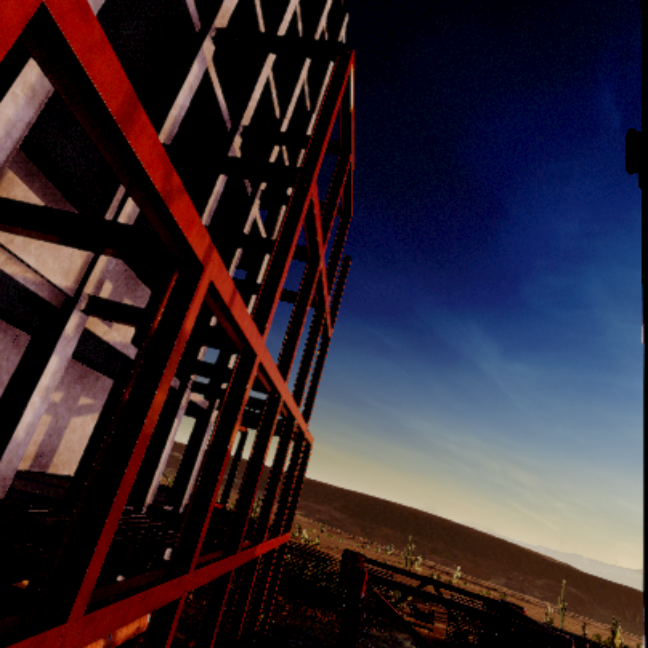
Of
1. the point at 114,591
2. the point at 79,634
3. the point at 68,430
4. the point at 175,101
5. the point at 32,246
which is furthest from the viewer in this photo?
the point at 68,430

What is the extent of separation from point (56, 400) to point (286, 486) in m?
9.06

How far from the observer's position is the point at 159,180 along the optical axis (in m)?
4.46

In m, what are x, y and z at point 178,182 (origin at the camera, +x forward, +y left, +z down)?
(4.84, 1.46, -1.42)

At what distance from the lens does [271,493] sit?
1700 cm

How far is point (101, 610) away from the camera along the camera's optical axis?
18.9 ft

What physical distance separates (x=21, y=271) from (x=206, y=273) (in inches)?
187

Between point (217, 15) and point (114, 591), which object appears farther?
point (217, 15)

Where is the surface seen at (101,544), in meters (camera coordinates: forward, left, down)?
(5.33, 2.23, 2.12)

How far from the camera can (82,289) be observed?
10307 mm

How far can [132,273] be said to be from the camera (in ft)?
66.2

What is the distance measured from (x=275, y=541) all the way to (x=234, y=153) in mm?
13589

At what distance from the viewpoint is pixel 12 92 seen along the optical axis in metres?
7.04

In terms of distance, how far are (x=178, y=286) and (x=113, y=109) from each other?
2907mm

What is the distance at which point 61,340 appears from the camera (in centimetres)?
1007

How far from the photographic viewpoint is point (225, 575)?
12656 millimetres

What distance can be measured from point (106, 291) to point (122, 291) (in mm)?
1150

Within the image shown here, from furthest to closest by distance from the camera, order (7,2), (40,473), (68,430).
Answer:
1. (68,430)
2. (40,473)
3. (7,2)

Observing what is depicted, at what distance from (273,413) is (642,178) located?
10223mm

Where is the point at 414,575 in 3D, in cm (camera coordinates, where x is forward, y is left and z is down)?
(902, -138, 390)

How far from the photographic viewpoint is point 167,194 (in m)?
4.69

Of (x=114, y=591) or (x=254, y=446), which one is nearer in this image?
(x=114, y=591)

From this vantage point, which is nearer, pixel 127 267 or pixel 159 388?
pixel 159 388
